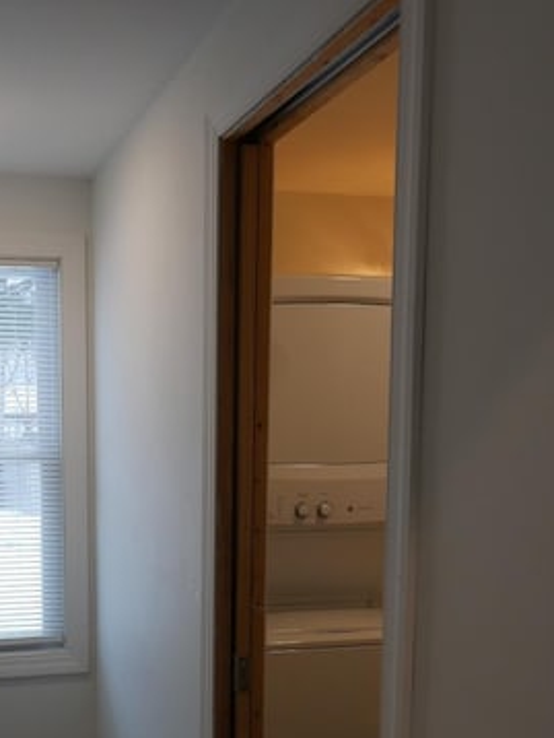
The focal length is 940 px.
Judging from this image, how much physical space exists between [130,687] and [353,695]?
0.80 m

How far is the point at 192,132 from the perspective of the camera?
2587 mm

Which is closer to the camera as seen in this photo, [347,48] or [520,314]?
[520,314]

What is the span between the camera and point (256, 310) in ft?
7.71

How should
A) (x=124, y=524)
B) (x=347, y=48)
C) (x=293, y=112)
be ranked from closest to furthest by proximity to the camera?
(x=347, y=48), (x=293, y=112), (x=124, y=524)

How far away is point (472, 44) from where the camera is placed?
137 centimetres

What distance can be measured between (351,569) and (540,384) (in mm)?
2507

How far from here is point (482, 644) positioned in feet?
4.06

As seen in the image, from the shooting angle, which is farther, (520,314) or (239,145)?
(239,145)

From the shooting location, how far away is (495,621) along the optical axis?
1216mm

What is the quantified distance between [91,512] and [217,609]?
5.17 ft

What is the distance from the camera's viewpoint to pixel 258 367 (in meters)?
2.35

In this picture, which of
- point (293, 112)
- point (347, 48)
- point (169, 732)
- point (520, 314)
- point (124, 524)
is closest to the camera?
point (520, 314)

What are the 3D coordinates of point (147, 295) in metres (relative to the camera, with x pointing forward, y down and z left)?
(2.98, -0.22, 0.41)

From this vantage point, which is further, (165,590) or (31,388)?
(31,388)

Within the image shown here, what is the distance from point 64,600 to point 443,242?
2763 millimetres

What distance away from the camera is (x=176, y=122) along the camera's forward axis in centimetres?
273

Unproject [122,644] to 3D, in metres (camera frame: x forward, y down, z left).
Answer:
(3.28, 1.00, 0.56)

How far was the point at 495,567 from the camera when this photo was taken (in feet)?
4.02

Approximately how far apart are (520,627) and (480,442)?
0.82 ft

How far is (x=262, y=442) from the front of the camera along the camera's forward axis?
2364mm

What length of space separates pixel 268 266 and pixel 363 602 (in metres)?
1.67

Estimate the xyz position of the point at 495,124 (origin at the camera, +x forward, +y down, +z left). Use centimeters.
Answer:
(131, -29, -26)
